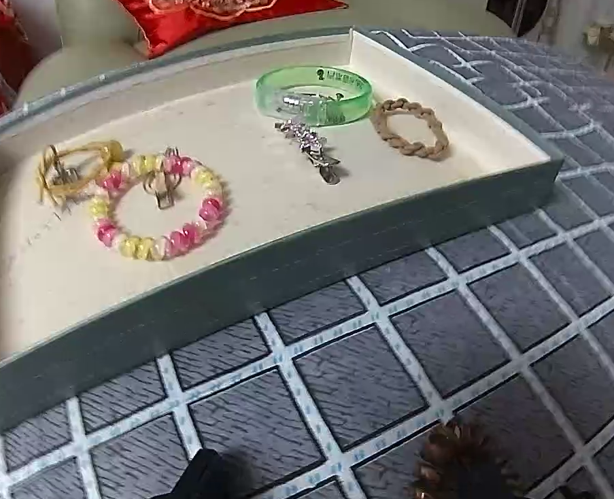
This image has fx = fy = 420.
(1) How far back from the lens is the surface at [610, 155]? Roughly is fine.
Solution: The surface at [610, 155] lies at roughly 267 mm from the camera.
(2) How far back from the lens is the surface at [544, 98]? Roughly is fine.
Solution: The estimated depth of the surface at [544, 98] from the camera is 328 mm.
(3) How far is the surface at [610, 155] away from the surface at [173, 398]? Roughly is fine.
Solution: The surface at [173, 398] lies at a distance from the surface at [610, 155] of about 341 mm.
(4) Which sits in front relative to the camera, the surface at [364, 332] or the surface at [314, 436]?
Solution: The nearer to the camera, of the surface at [364, 332] and the surface at [314, 436], is the surface at [314, 436].
(5) Guess how far the surface at [252, 357] is from the lens. Roughly is fine.
Solution: The estimated depth of the surface at [252, 357] from the camera is 141 mm.
(6) What distance separates the surface at [245, 369] from the surface at [544, 98]? Roughly is fine.
Solution: The direct distance between the surface at [245, 369] and the surface at [544, 98] works out to 357 mm.
(7) Determine whether the surface at [173, 398] is located at a distance greater than 200 mm from the camera.
Solution: no
(8) Depth of the surface at [245, 369] from the viewer? Roughly is fine.
Solution: The surface at [245, 369] sits 138 mm from the camera.
